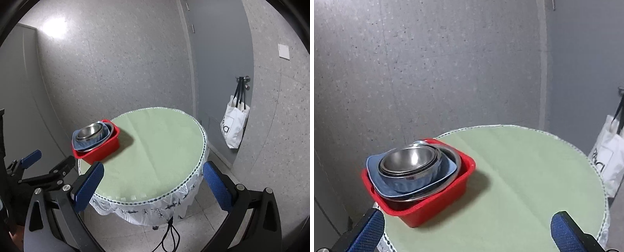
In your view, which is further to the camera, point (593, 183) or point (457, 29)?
point (457, 29)

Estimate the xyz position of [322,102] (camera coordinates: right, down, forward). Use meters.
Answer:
(-0.962, -0.186, 1.074)

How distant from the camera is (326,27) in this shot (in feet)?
3.002

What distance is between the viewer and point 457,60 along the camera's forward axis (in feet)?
4.203

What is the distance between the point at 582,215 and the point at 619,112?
2.909ft

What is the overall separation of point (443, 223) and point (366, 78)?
3.610 feet

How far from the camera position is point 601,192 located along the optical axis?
0.354 metres

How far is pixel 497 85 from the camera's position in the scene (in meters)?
1.438

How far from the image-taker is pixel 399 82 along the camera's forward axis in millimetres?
1211

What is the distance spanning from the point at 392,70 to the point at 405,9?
399mm

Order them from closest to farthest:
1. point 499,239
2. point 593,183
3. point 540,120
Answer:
point 499,239
point 593,183
point 540,120

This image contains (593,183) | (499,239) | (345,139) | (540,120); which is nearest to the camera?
(499,239)

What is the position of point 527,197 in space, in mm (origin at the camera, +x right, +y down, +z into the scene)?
(121, 145, 380)

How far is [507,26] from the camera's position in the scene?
4.253 ft

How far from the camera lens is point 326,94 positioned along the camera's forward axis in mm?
1070

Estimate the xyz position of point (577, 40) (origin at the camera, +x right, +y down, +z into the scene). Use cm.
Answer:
(72.7, -59.4, 113.2)

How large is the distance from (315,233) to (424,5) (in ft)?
5.273

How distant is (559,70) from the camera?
4.642 ft

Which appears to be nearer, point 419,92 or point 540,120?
point 419,92

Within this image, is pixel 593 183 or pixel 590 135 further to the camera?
pixel 590 135

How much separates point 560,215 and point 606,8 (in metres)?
1.250

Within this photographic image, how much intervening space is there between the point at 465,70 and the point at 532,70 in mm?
552

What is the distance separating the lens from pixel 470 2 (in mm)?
1159
